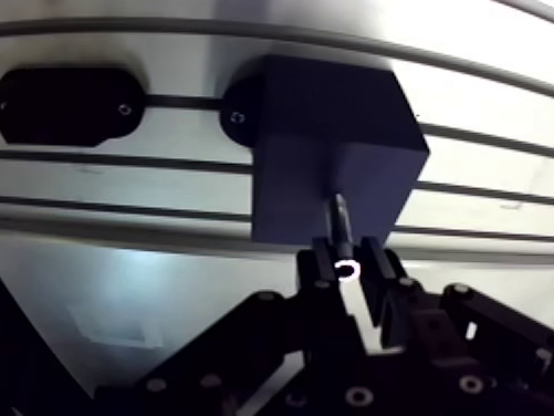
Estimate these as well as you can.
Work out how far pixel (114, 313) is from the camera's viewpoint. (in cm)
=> 40.6 centimeters
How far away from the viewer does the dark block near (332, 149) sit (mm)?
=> 181 millimeters
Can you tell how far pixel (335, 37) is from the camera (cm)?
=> 21.8 centimeters
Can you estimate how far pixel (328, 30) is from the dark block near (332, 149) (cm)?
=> 7.5 centimeters
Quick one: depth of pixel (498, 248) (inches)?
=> 14.2 inches
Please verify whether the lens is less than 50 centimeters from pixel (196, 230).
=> yep
